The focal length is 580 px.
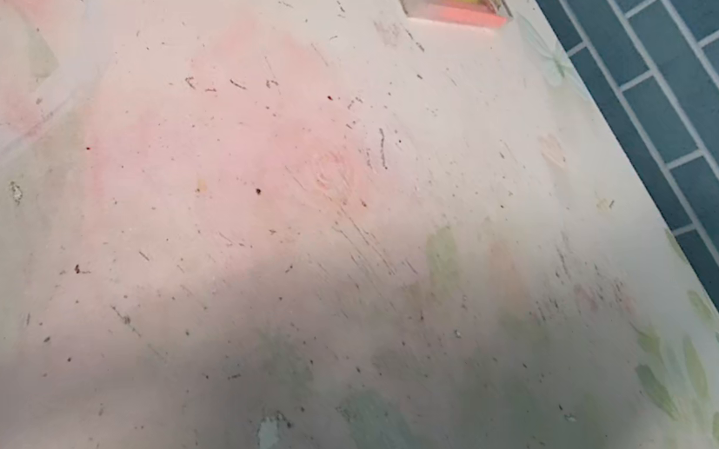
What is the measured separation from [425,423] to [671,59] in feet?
1.77

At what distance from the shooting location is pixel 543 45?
64.6 centimetres

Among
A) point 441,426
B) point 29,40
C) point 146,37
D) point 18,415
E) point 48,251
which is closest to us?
point 18,415

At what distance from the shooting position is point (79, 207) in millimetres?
223

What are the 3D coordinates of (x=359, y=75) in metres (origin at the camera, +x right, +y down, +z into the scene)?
(-0.003, -0.094, 0.394)

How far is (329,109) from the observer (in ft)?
1.18

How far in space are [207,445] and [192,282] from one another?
2.38 inches

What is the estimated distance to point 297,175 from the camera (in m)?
0.32

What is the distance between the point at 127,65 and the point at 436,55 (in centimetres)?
28.1

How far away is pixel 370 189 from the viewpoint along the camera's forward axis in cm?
35.8

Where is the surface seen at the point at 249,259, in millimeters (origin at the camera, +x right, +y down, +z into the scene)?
(-54, 15, 276)

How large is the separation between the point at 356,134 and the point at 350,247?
0.249 feet

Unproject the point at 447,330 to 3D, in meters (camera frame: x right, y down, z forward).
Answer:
(0.046, 0.055, 0.359)

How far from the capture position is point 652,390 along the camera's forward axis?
0.50 meters

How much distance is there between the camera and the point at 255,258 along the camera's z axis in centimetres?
27.9

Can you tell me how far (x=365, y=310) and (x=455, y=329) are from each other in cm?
7.0

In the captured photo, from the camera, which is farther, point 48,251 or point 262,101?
point 262,101

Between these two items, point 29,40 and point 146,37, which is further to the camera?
point 146,37

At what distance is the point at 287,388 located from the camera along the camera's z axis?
0.875ft

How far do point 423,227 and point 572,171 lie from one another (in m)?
0.24

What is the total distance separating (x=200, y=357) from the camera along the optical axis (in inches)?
9.49

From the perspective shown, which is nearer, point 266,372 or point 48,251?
point 48,251

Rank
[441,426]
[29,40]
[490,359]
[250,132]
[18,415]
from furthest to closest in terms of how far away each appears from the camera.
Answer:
[490,359] > [441,426] > [250,132] > [29,40] > [18,415]
